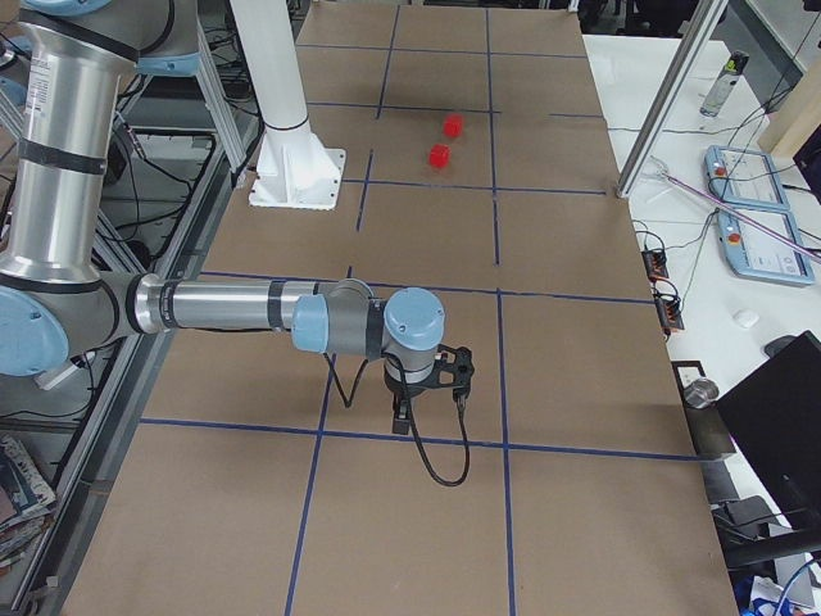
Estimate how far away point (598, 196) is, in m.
1.449
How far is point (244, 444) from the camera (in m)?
1.010
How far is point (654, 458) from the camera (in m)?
0.992
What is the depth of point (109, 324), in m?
0.678
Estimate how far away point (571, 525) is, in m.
0.921
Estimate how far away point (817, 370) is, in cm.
75.7
